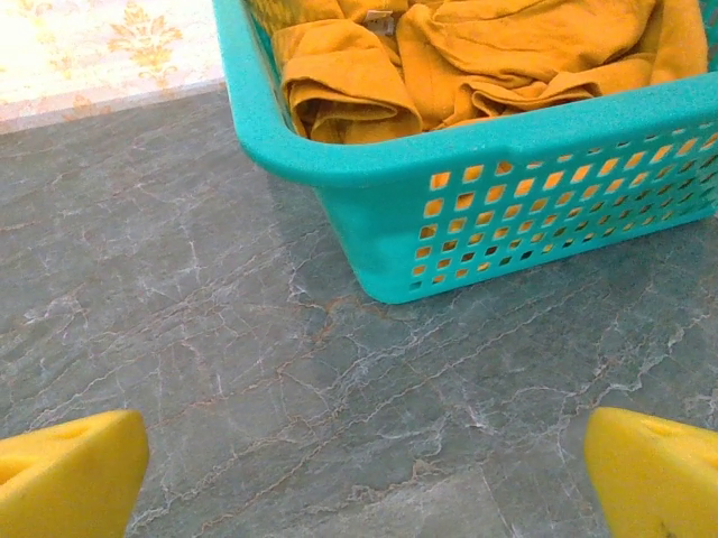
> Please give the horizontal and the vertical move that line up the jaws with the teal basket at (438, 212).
2.3cm right and 2.7cm up.
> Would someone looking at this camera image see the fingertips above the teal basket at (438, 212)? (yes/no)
No.
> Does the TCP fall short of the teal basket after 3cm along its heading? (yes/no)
Yes.
